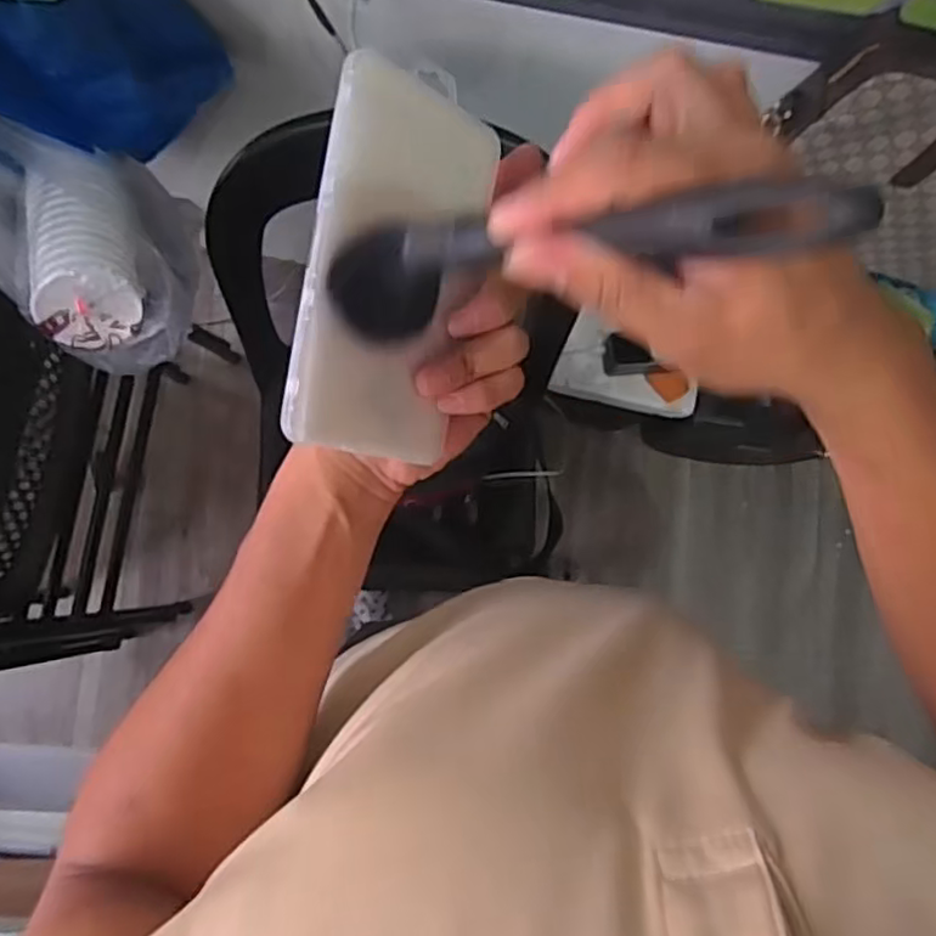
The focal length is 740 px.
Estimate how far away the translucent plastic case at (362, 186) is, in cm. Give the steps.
Edges: (422, 79), (352, 454)
True span across the view ≈ 16.8 cm
Apparent span = √((422 - 352)² + (454 - 79)²) = 381 px
Distance from the camera = focal length × true span / apparent span = 740 × 16.8 / 381 = 32.6 cm
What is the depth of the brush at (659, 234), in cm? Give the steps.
Edges: (336, 310), (878, 189)
True span across the view ≈ 19.6 cm
Apparent span = √((878 - 336)² + (310 - 189)²) = 555 px
Distance from the camera = focal length × true span / apparent span = 740 × 19.6 / 555 = 26.1 cm
